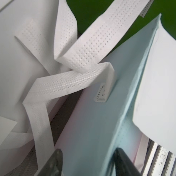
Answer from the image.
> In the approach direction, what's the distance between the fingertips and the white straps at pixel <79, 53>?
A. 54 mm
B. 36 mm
B
